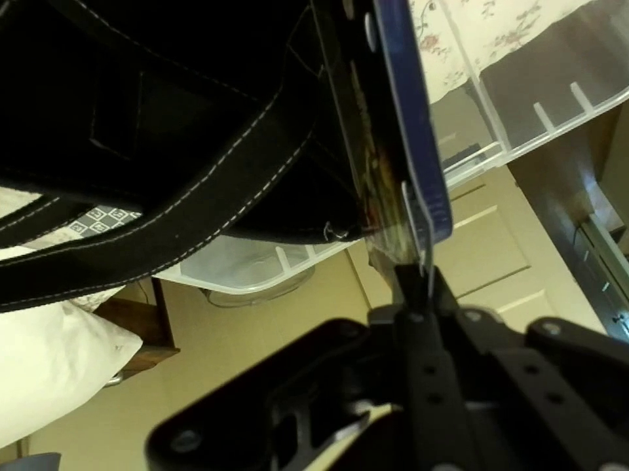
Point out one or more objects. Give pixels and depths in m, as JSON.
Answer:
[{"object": "stitched handle", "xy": [225, 190], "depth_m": 0.219}]

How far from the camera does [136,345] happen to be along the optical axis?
1099mm

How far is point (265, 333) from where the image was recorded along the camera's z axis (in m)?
1.918

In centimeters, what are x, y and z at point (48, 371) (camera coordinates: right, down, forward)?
(-40.6, 20.8, 75.0)

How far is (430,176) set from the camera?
131 millimetres

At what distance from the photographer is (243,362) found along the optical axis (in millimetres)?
1906

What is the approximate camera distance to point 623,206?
3.284 meters

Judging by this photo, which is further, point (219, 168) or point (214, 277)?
point (214, 277)

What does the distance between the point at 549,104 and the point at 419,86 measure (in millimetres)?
310

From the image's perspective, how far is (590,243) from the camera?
385.9 cm

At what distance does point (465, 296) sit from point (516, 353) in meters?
1.603

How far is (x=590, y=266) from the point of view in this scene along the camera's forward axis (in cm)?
386.3

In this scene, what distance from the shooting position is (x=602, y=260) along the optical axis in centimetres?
379.9

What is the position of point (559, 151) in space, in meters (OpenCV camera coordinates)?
(1.531, -0.526, 2.948)

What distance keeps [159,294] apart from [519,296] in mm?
1436

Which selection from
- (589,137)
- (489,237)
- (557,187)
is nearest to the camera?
(489,237)

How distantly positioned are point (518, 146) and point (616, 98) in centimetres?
7.6

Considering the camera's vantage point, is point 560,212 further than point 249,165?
Yes
